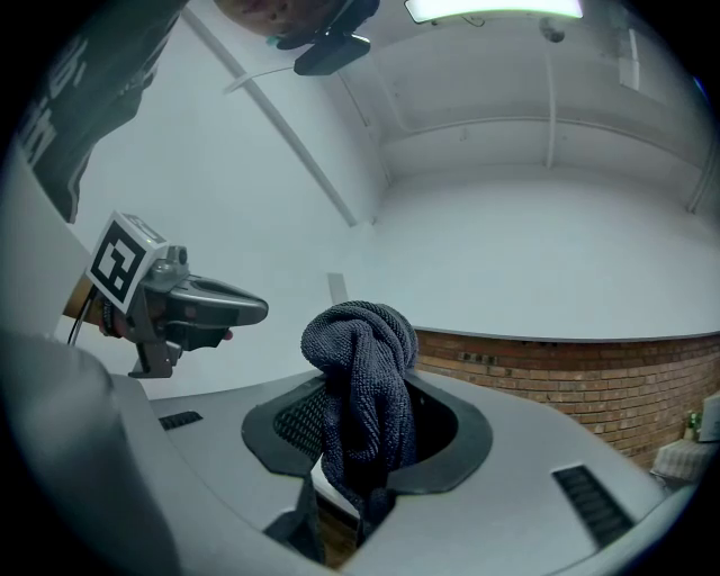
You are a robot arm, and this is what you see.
Q1. Tell me the distance between the camera and the spot at pixel [287, 300]. Tell me briefly.
A1. 89.4 cm or so.

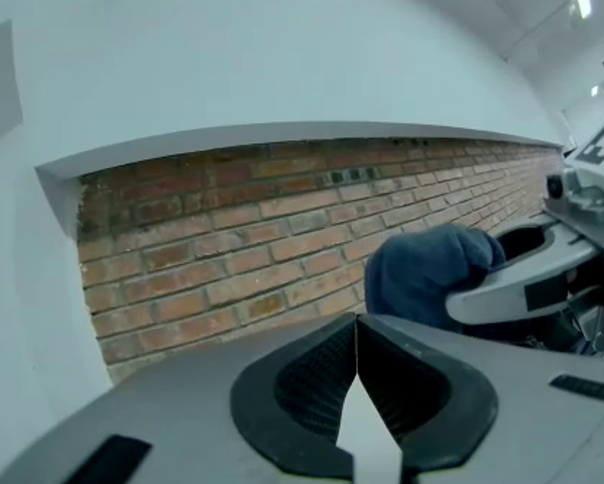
Q2. Tell me the distance between the camera and the spot at pixel [181, 109]. Tell me briefly.
A2. 40.3 cm or so.

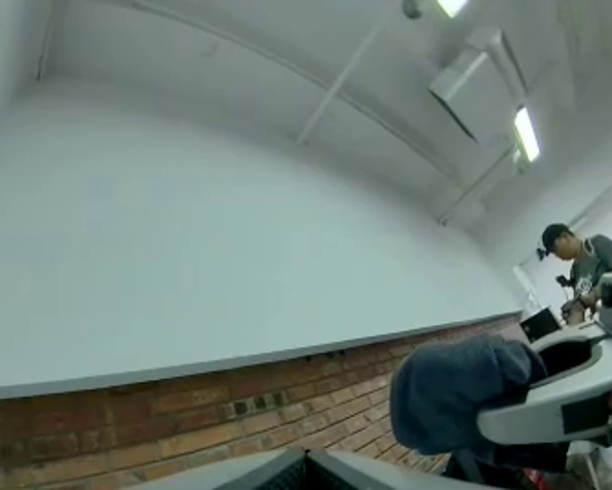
Q3. Tell me the distance between the camera and the spot at pixel [205, 138]. Tell me briefly.
A3. 145.1 cm or so.

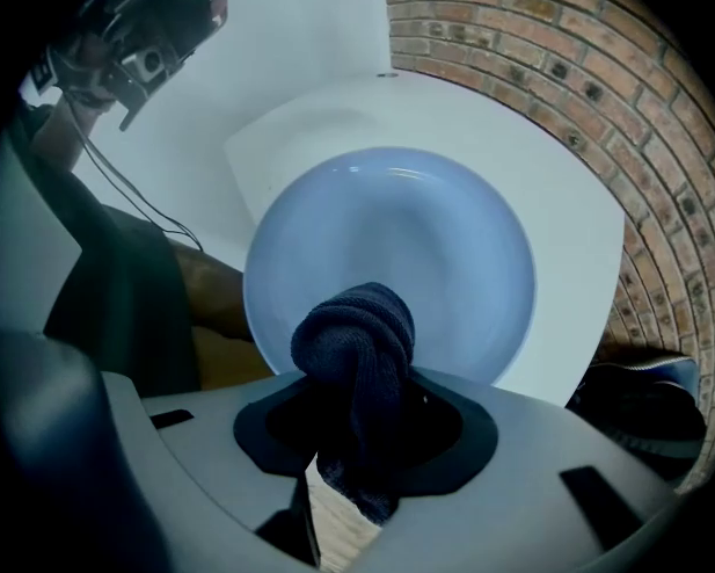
Q4. Tell me the distance between the camera and the spot at pixel [473, 165]. Tell me briefly.
A4. 17.4 cm or so.

